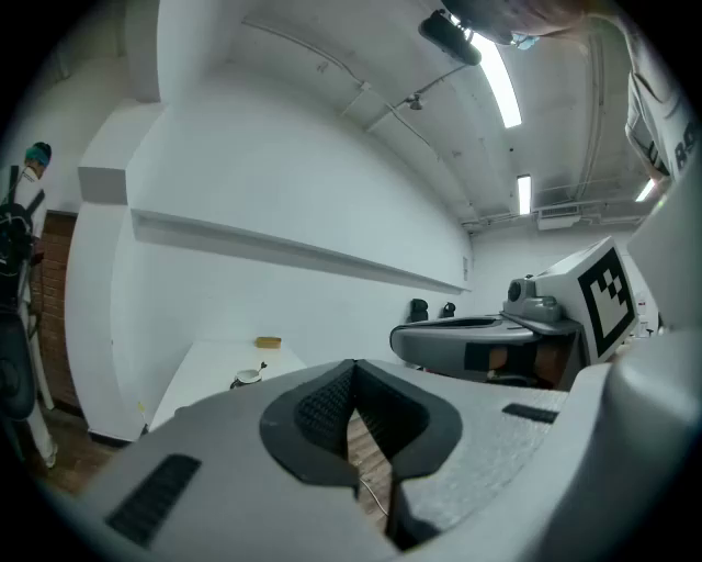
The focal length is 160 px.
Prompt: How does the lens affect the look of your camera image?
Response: It's a wide fisheye view, with curved distortion and dark corners.

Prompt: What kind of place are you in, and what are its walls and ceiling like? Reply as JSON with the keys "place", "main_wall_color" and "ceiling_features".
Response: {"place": "indoor room", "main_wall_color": "white", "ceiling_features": ["long bright lights", "exposed pipes"]}

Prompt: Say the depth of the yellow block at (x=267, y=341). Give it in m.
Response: That's 1.01 meters.

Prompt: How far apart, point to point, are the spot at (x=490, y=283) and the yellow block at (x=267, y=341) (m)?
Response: It's about 4.92 meters.

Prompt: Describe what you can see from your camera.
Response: Grey gripper parts with black pads fill the foreground, and beyond them is a white table with a small cup and a yellowish-brown block on it. Another grey device with a black-and-white marker on a white box is on the right. People are partly visible at the left edge and upper right of a white-walled room.

